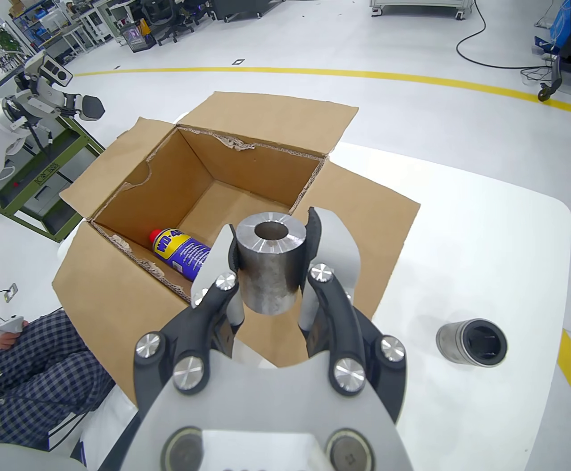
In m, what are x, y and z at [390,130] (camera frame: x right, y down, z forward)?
(0.705, -0.603, 1.280)

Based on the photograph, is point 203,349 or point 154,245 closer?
point 203,349

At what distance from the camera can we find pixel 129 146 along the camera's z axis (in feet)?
1.31

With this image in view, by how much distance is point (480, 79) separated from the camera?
1.31 metres

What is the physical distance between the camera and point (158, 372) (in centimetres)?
6.3

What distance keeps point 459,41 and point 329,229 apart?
2621mm

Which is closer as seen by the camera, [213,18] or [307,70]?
[307,70]

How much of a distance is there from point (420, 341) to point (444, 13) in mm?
3139

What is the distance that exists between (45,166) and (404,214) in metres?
1.77

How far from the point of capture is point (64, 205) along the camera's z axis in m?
1.40

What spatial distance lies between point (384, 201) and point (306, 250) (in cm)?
17.5

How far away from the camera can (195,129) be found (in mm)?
379

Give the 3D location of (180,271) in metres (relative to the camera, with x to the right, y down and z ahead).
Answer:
(-0.161, 0.074, 0.359)

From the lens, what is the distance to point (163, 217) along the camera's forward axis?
44.2cm

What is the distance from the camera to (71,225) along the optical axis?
1.31m

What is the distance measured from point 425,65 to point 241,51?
1.92m

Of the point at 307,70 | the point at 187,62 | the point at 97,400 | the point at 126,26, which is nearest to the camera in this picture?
the point at 97,400

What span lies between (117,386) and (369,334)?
860mm

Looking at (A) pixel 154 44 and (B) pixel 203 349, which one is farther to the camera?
(A) pixel 154 44

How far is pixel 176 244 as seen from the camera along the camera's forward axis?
1.236ft

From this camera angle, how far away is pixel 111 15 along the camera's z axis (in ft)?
10.99

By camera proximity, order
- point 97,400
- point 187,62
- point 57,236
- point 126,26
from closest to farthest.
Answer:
point 97,400 < point 57,236 < point 187,62 < point 126,26

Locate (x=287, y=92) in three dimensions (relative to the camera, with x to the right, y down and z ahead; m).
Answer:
(0.090, -1.112, 1.721)
